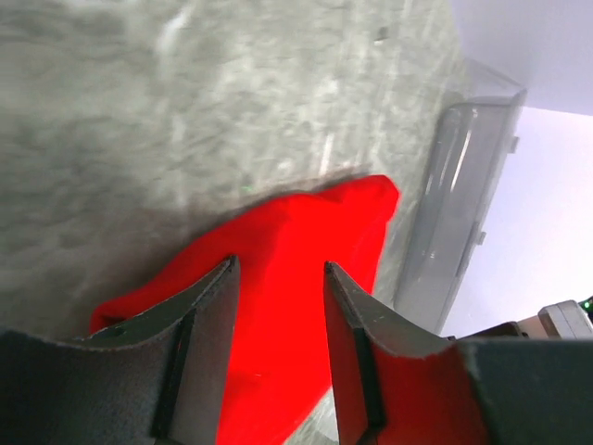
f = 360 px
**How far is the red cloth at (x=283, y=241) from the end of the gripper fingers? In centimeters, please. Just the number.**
4.4

